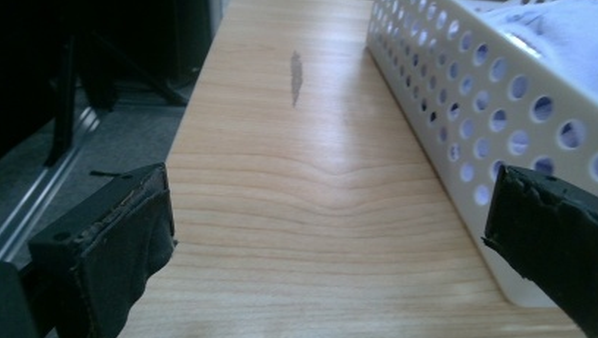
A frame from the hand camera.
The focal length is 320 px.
Prompt: Is it the basket wall located at (x=456, y=89) or the spot at (x=57, y=160) that's closer to the camera?
Response: basket wall located at (x=456, y=89)

Prompt: Is it the cloth located at (x=550, y=27) or the spot at (x=201, y=267) that's closer to the camera?
Response: spot at (x=201, y=267)

Prompt: Is it the spot at (x=563, y=302) or the spot at (x=239, y=37) that's closer to the camera?
Response: spot at (x=563, y=302)

Prompt: Is it the spot at (x=409, y=319) or the spot at (x=181, y=51) that's closer to the camera?
Response: spot at (x=409, y=319)

Prompt: camera to the spot at (x=197, y=220) distance pls
Measure in mm.
Response: 144

